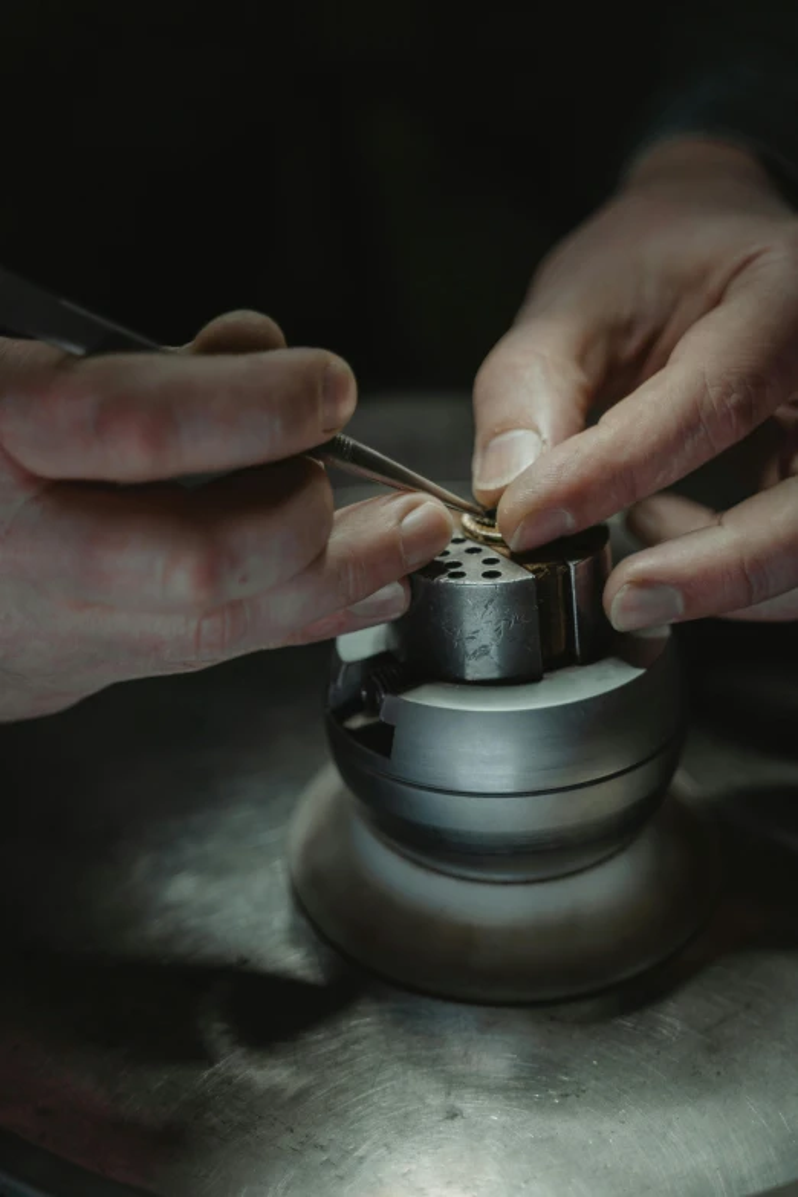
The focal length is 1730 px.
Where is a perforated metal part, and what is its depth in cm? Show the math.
Location: (506, 609)
Edge pixels: (396, 633), (603, 586)
Size in pixels = sqrt((603 - 396)^2 + (633 - 586)^2) = 212 px
Physical size ≈ 5.2 cm
Depth = focal length * physical size / size in pixels = 1730 * 5.2 / 212 = 42.4 cm
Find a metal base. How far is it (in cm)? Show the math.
Location: (493, 911)
Edge pixels: (297, 890), (700, 921)
Size in pixels = sqrt((700 - 297)^2 + (921 - 890)^2) = 404 px
Physical size ≈ 10.4 cm
Depth = focal length * physical size / size in pixels = 1730 * 10.4 / 404 = 44.5 cm
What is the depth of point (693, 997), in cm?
42.2
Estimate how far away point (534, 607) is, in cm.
42.2
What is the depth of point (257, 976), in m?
0.435
